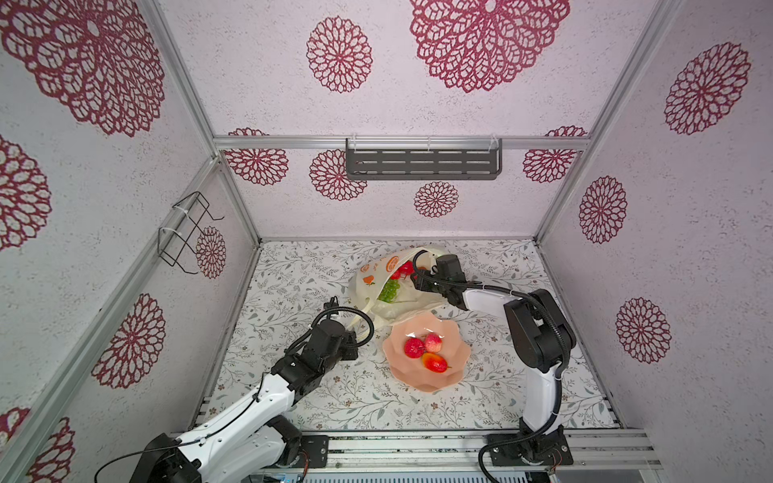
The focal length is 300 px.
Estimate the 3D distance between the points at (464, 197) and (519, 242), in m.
0.318
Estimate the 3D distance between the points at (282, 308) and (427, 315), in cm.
49.4
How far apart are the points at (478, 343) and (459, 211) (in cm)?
52.3
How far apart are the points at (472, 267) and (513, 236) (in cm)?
28.6
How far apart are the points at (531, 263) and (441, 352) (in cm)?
54.3
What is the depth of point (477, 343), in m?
0.953
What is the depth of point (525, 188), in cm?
111.0
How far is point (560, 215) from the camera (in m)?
1.152
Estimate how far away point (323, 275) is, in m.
1.119
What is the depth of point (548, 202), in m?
1.157
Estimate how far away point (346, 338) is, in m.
0.731
